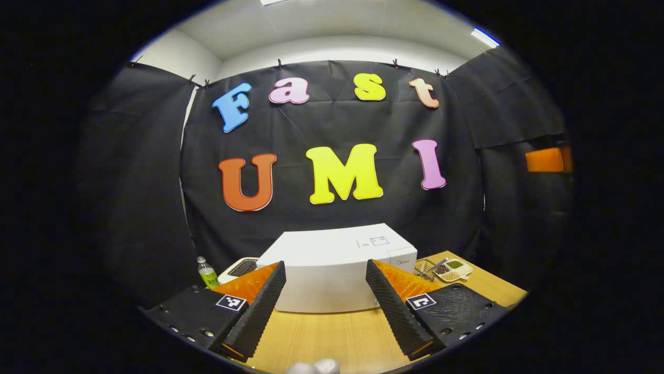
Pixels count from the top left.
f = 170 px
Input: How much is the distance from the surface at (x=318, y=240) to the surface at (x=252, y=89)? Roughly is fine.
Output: 0.96 m
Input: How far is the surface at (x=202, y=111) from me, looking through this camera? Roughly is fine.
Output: 0.67 m
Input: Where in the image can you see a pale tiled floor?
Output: No pale tiled floor in view
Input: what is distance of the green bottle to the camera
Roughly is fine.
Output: 0.36 m
